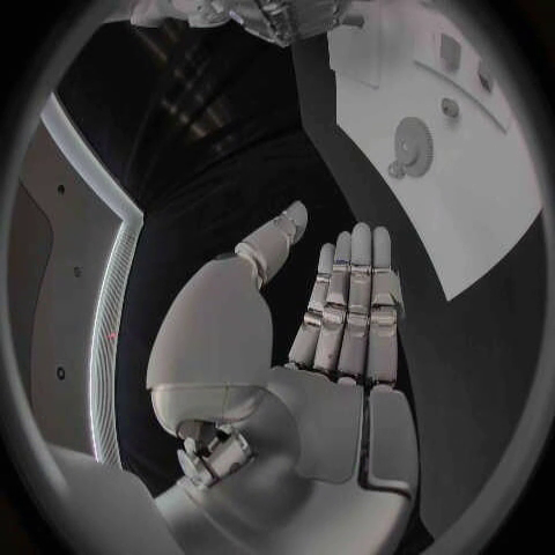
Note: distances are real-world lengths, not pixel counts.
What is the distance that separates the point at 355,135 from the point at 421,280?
0.266 m

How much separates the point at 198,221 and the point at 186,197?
385 mm

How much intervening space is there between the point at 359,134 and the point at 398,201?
0.473 feet

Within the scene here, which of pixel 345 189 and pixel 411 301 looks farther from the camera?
pixel 345 189

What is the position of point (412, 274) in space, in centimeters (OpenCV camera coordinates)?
(22.8, -0.3, 21.4)

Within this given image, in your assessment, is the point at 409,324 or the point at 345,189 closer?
the point at 409,324

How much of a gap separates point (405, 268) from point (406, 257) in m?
0.020

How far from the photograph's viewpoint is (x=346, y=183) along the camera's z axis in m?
0.413

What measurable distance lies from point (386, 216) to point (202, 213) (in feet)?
4.194

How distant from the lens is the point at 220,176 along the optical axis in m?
1.238

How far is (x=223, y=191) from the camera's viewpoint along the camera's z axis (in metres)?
1.178

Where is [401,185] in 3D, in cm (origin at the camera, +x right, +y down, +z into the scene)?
(18.5, -11.2, 18.1)

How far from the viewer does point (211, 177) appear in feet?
4.185

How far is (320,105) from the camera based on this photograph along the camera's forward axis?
0.369 m

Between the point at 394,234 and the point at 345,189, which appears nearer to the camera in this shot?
the point at 394,234

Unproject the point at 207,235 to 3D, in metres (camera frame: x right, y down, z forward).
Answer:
(-0.539, -0.245, 1.068)

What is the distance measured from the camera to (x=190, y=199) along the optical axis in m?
1.262

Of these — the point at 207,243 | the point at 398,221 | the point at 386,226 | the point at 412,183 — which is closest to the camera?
the point at 412,183

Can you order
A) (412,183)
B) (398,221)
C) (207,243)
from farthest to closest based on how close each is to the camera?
(207,243) → (398,221) → (412,183)

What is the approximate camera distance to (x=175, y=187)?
1367mm

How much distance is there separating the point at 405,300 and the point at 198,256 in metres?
1.140

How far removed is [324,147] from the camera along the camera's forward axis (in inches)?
19.40

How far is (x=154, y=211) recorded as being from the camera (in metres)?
1.270
